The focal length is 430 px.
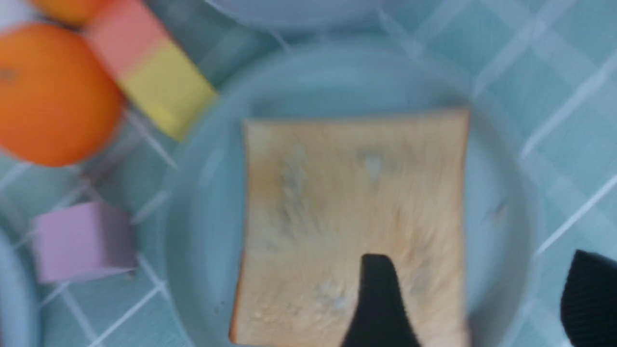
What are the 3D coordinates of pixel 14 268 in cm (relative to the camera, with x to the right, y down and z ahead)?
(-16.8, 5.1, 24.7)

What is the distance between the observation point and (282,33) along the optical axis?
0.848ft

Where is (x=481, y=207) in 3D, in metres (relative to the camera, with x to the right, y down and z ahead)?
(0.088, 0.015, 0.228)

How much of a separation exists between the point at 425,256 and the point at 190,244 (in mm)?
127

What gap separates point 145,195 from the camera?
0.252m

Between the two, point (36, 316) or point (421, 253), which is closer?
point (421, 253)

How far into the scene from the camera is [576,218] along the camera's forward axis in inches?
8.74

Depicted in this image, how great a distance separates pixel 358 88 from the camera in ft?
0.791

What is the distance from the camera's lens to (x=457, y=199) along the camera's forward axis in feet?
0.631

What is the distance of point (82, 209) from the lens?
8.60 inches

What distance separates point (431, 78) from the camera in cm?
23.6

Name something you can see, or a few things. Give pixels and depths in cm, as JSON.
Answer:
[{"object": "purple block", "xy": [81, 241], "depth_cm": 21.9}, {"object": "pink-and-yellow block", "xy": [149, 72], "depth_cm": 22.1}, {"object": "toast", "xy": [356, 203], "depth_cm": 19.4}]

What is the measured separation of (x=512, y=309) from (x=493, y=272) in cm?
2.4

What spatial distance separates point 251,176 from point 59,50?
116 mm

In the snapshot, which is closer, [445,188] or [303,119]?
[445,188]

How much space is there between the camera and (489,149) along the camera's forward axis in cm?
23.0

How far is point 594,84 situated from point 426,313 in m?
0.153
